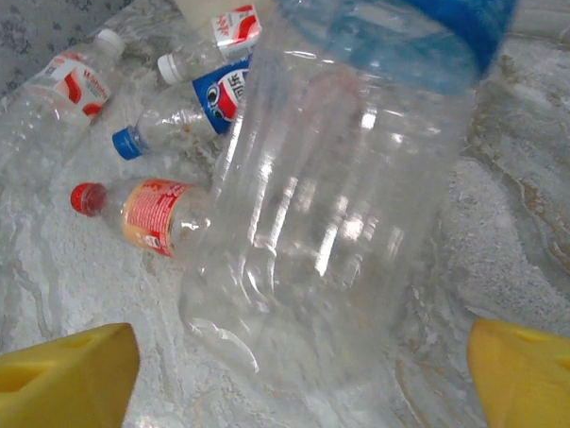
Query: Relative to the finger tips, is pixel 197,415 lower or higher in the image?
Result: lower
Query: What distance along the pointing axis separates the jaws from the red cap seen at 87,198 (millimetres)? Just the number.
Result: 227
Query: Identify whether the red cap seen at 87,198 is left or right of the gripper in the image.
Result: left
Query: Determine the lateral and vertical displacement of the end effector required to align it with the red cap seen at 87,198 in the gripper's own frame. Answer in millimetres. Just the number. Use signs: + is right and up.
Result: (-189, -65)
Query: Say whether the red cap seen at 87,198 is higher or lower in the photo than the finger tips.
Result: higher
